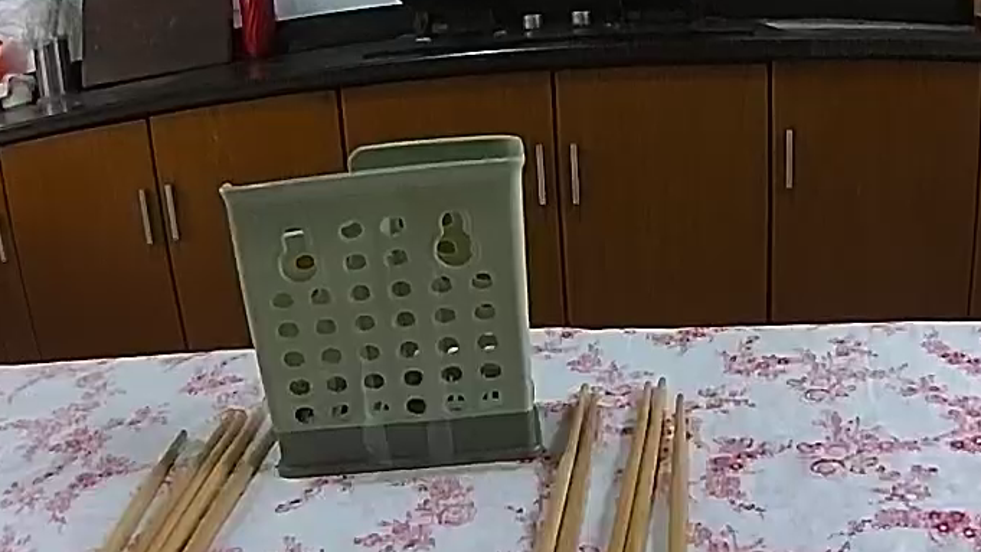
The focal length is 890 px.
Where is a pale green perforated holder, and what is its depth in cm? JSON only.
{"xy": [385, 276], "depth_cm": 37.4}
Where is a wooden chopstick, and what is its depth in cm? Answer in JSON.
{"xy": [578, 411], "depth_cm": 44.9}
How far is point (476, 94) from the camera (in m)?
1.459
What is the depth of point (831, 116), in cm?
150.2
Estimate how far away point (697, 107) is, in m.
1.489
